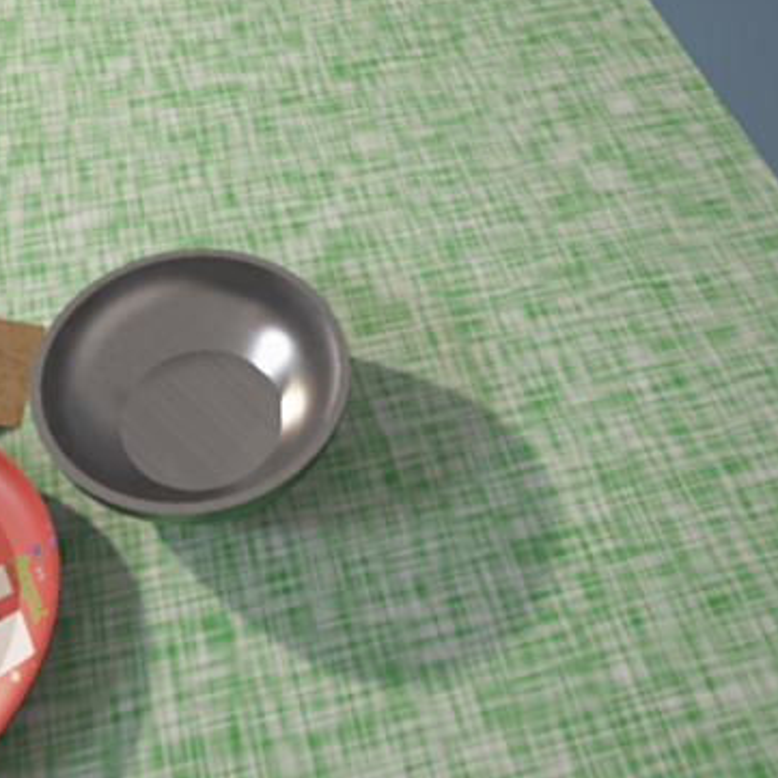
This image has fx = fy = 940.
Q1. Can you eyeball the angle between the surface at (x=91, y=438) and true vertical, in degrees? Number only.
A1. 47

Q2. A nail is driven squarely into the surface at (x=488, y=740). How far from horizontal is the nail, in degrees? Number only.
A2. 90

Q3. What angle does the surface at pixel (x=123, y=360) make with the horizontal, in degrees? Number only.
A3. 39

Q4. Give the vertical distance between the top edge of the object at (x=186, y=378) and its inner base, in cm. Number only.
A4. 3

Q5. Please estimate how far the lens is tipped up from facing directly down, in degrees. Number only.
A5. 33

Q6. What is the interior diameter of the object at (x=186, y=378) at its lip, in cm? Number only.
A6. 11

